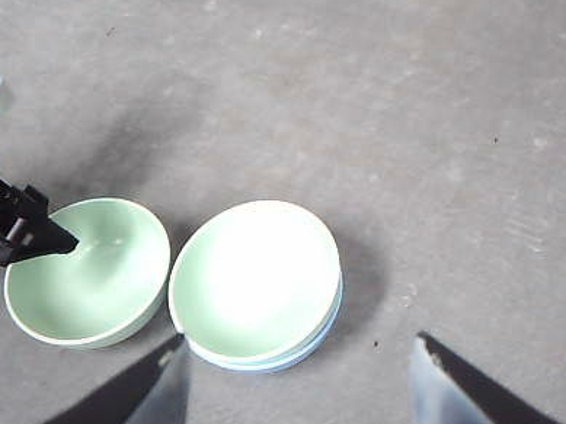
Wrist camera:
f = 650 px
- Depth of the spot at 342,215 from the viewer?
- 23.4 inches
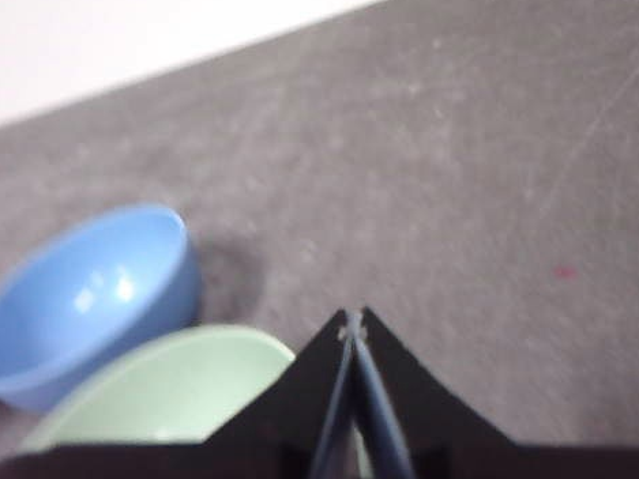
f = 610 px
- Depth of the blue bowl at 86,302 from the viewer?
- 16.2 inches
